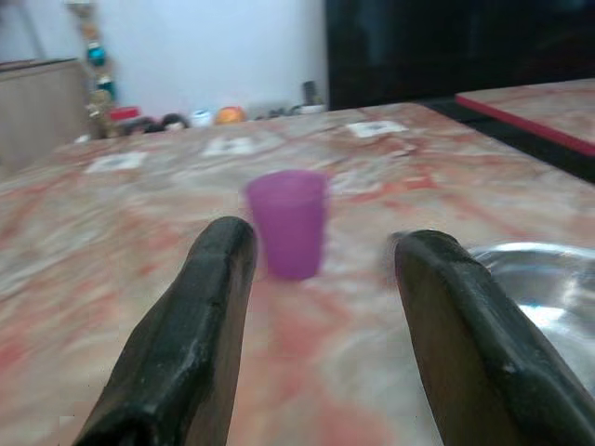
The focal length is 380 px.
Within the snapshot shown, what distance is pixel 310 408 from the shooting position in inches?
8.74

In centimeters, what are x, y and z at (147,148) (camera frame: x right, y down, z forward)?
(-32.2, -16.0, 79.2)

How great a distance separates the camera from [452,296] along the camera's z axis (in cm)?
7.0

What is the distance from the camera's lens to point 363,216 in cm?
42.7

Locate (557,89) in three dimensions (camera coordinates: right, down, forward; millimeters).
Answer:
(598, -315, 872)

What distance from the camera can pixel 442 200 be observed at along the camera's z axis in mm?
445

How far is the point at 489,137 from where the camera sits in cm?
64.0

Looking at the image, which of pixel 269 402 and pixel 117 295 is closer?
pixel 269 402

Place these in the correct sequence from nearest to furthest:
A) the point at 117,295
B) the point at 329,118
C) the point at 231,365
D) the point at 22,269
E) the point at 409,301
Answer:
the point at 231,365 < the point at 409,301 < the point at 117,295 < the point at 22,269 < the point at 329,118

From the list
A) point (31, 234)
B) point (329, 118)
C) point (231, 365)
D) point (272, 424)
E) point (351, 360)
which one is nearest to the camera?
point (231, 365)

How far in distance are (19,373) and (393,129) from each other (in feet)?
2.198

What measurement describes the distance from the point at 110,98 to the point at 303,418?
4.477 ft

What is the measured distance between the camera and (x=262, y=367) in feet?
0.825

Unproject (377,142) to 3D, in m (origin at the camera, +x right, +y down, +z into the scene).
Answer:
(0.137, -0.145, 0.669)

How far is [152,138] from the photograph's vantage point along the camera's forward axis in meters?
0.854

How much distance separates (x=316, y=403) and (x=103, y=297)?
0.220m

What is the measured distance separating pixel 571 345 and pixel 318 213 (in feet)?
0.620

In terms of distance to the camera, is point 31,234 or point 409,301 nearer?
point 409,301

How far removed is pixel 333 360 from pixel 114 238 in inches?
12.08

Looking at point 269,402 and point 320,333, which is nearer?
point 269,402

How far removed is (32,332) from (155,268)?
0.109 metres

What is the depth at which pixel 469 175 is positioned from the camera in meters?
0.502

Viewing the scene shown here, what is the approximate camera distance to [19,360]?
27.7 cm
